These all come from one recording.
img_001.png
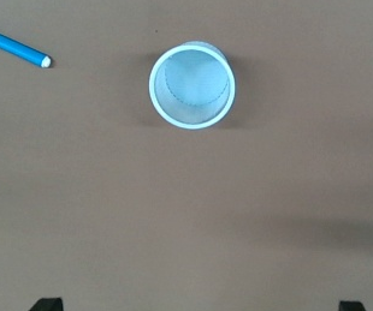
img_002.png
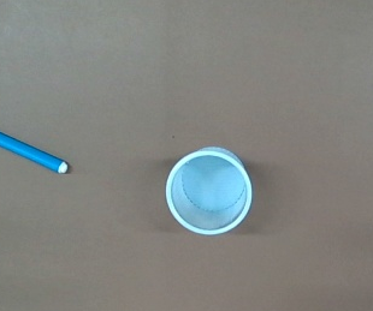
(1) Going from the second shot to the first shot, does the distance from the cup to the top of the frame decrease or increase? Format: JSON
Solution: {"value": "decrease"}
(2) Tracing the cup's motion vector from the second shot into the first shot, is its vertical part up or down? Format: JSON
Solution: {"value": "up"}
